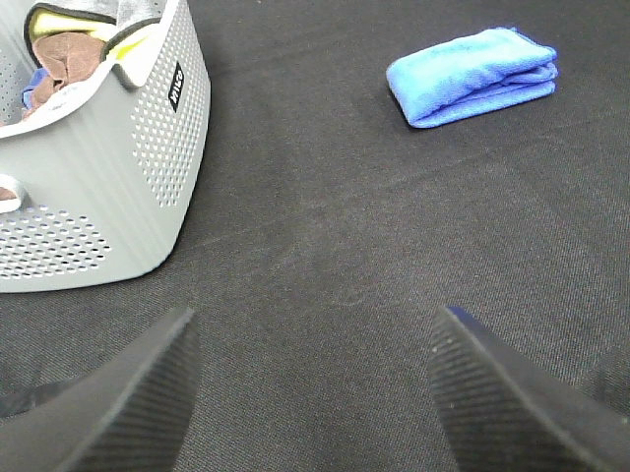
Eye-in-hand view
You're trying to reach the basket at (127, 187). Move left or right?
Answer:
Left, I think.
I want to know how far the basket is from the camera.
Answer:
Approximately 0.387 meters.
